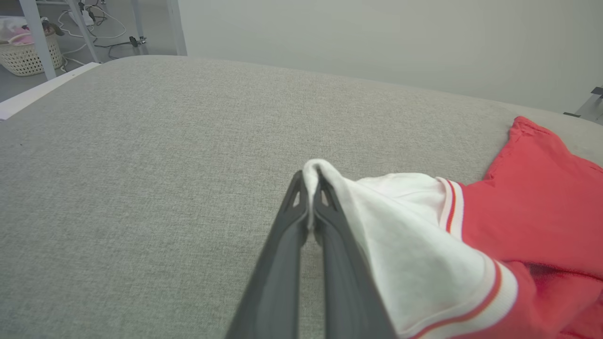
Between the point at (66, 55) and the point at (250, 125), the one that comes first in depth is the point at (250, 125).
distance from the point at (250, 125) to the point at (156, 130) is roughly 10 centimetres
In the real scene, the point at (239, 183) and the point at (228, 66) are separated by 26 centimetres, point to point.
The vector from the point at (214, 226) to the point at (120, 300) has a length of 7 centimetres.
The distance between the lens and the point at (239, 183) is 20 centimetres.
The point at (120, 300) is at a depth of 13 centimetres.
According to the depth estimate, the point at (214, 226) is 17 centimetres from the camera.
